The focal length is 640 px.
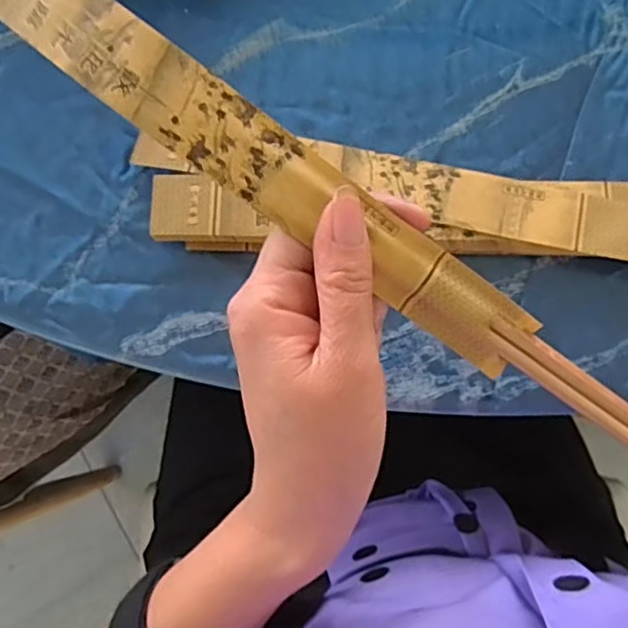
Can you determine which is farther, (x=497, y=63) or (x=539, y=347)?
(x=497, y=63)

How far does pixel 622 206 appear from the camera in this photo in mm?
305

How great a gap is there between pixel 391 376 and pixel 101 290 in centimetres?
14.9

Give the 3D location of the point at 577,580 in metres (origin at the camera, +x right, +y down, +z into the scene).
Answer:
(0.123, 0.124, 0.304)

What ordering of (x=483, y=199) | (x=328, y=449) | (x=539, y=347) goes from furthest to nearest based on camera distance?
(x=483, y=199) > (x=539, y=347) > (x=328, y=449)

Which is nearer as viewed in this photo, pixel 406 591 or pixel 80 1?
pixel 80 1

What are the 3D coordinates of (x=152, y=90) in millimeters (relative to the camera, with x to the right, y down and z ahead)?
(-55, -77, 216)

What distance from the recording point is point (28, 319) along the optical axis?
0.32 meters

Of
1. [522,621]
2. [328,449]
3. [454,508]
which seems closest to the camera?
[328,449]

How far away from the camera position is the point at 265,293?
0.717 ft

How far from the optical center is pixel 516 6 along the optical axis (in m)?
0.34

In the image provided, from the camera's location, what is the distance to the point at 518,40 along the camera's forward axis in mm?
339

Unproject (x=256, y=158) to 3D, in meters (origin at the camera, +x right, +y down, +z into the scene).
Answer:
(-0.020, -0.053, 0.218)

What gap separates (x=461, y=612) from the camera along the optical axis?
0.29 m

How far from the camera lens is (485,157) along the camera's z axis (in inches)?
12.94

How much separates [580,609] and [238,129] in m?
0.24

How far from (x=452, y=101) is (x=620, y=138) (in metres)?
0.09

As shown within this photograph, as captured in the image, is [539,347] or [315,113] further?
[315,113]

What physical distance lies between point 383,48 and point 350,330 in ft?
0.64

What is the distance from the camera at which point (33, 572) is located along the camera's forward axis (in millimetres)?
986

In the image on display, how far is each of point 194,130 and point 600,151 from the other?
0.730 feet

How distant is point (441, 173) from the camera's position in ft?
1.01

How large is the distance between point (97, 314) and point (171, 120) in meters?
0.13
